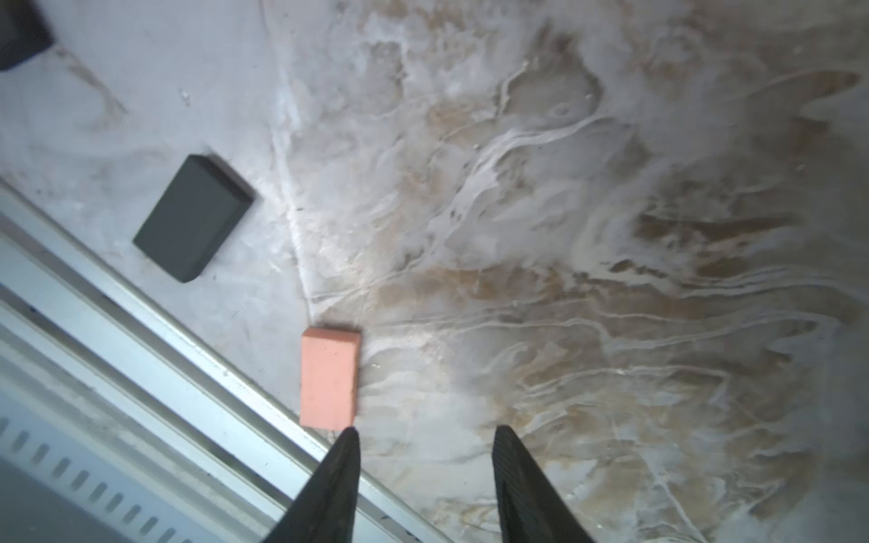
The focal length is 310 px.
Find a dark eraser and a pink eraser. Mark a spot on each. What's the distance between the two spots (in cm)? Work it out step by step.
Dark eraser: pixel (200, 208), depth ~ 11.9 cm
Pink eraser: pixel (330, 347), depth ~ 13.3 cm
Difference in the image plane ~ 7.1 cm
Depth difference = 13.3 - 11.9 = 1.4 cm
Distance = sqrt(difference in the image plane**2 + depth difference**2) = sqrt(7.1**2 + 1.4**2) = 7.2 cm
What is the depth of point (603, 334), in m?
0.140
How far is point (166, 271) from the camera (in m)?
0.126
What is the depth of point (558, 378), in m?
0.146
